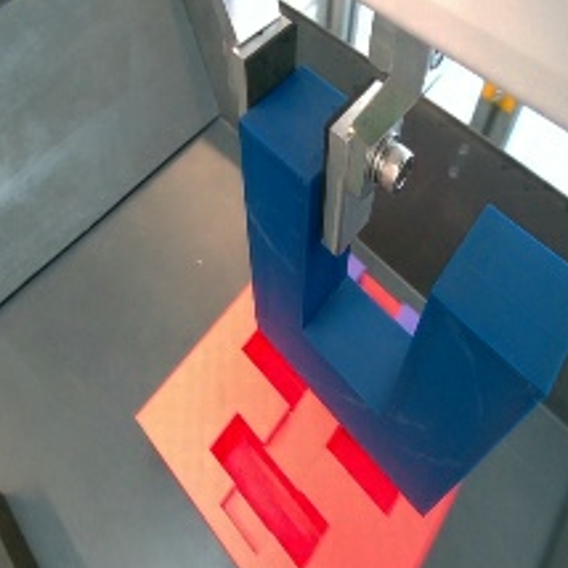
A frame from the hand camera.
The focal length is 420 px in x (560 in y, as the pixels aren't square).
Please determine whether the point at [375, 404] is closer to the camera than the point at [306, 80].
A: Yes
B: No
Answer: B
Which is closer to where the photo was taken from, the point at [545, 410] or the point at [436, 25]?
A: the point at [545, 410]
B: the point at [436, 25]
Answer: B
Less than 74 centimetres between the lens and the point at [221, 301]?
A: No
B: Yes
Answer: B
